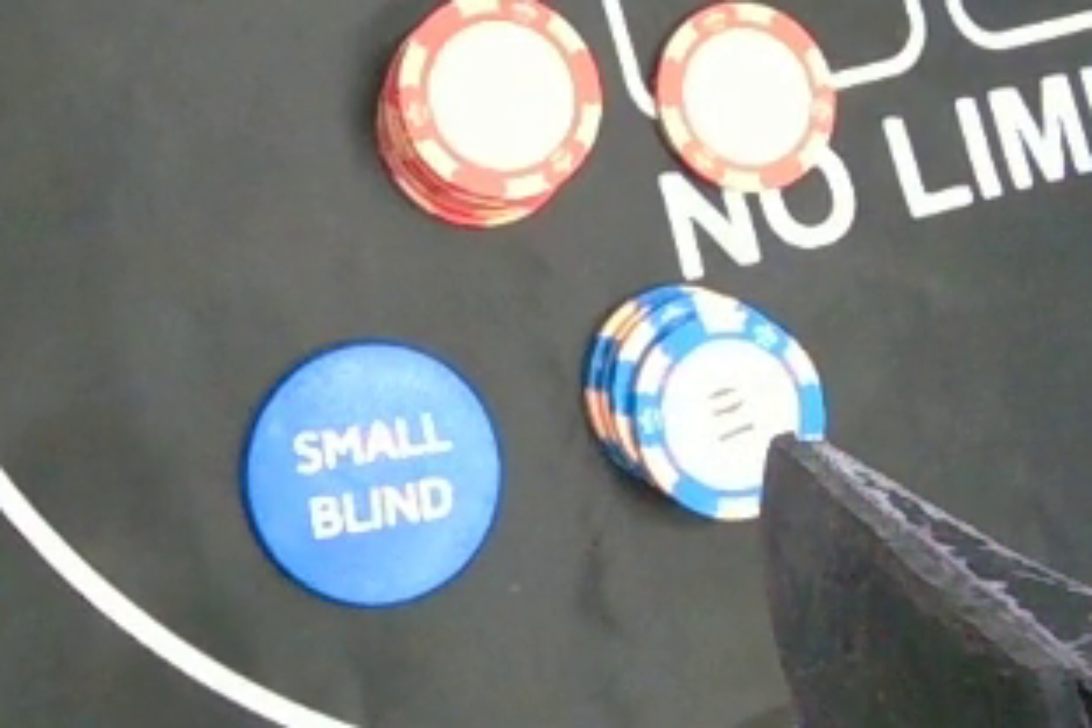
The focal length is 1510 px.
width across the blue SMALL BLIND button = 4.9 centimeters
the blue SMALL BLIND button distance from viewpoint = 28.0 centimeters
